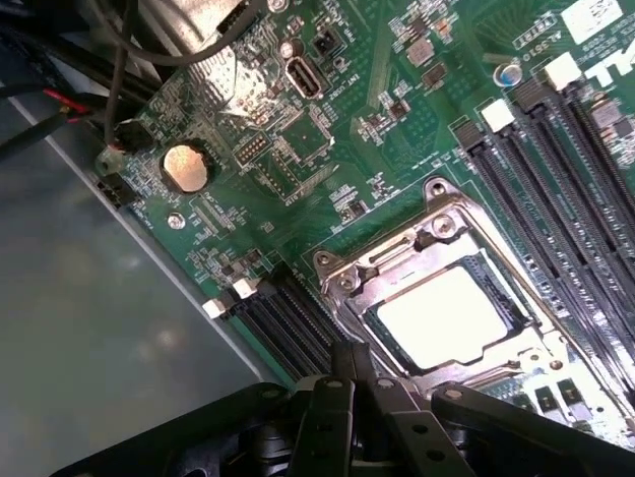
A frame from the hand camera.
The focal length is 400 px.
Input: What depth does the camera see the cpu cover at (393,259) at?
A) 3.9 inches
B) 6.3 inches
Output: B)
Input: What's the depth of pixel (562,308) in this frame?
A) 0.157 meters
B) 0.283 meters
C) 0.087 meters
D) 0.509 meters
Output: A)
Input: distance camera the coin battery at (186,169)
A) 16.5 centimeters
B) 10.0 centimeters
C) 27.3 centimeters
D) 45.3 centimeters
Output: A)
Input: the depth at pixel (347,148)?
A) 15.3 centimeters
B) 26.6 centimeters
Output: A)
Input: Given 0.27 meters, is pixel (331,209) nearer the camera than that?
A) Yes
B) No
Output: A)
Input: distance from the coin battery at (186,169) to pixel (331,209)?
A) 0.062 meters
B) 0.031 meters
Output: A)
